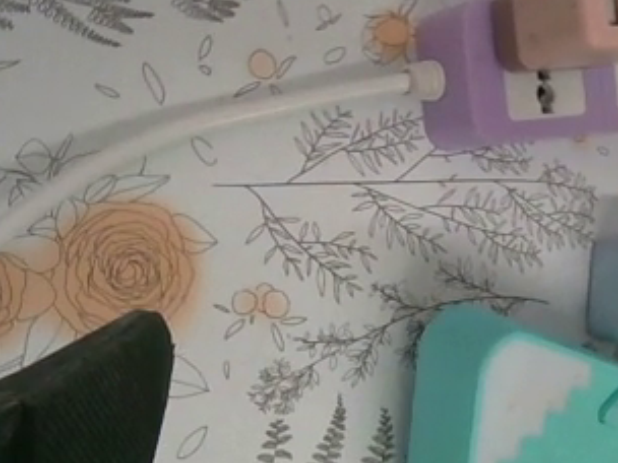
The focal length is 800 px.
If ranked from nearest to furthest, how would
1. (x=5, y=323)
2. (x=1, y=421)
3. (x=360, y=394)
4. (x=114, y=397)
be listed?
(x=1, y=421), (x=114, y=397), (x=5, y=323), (x=360, y=394)

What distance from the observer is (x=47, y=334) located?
23.8 centimetres

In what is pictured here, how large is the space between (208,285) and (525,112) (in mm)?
119

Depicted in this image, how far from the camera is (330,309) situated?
0.889 feet

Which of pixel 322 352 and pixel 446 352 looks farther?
pixel 322 352

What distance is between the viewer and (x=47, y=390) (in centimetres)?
10.8

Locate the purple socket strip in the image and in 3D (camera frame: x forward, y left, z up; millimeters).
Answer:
(616, 82), at (277, -111, 54)

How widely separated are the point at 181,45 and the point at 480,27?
0.094 m

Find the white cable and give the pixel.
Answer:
(68, 179)

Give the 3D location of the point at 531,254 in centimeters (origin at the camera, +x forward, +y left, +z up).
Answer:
(30.2, -8.7, -0.9)

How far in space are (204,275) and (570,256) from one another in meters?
0.147

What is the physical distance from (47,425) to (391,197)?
0.187 m

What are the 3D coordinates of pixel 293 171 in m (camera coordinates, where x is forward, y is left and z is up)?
(0.265, 0.004, 0.020)

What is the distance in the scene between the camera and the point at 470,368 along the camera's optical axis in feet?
0.781

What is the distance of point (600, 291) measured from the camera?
0.304 metres

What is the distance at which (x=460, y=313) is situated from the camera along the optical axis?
0.254 m

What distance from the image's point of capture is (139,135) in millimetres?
243

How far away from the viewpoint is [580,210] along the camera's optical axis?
12.22 inches

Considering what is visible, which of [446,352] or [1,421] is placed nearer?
[1,421]

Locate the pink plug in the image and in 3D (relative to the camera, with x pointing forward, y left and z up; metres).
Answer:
(592, 19), at (0.214, -0.079, 0.059)
